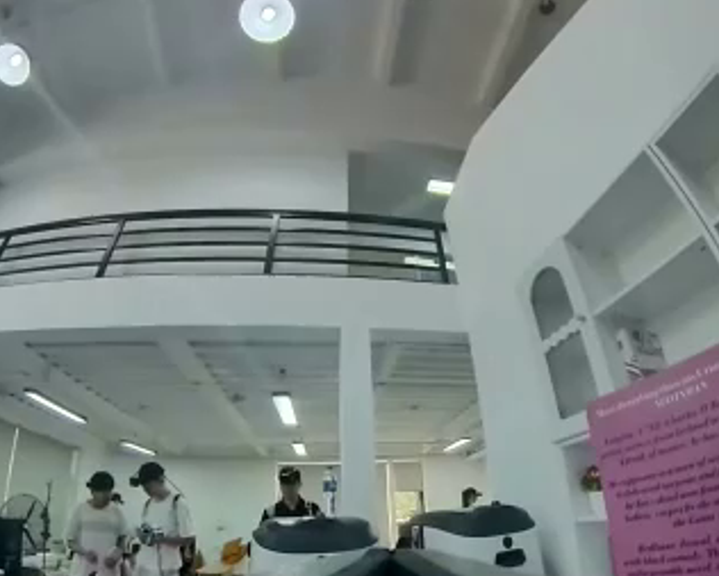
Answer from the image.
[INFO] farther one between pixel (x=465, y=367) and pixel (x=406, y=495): pixel (x=406, y=495)
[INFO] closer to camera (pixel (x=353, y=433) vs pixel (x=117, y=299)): pixel (x=353, y=433)
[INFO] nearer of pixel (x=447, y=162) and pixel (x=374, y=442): pixel (x=374, y=442)
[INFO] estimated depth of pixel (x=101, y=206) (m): 3.45
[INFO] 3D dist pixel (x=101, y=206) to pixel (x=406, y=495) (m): 6.10
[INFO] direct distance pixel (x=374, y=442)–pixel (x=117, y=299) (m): 2.22
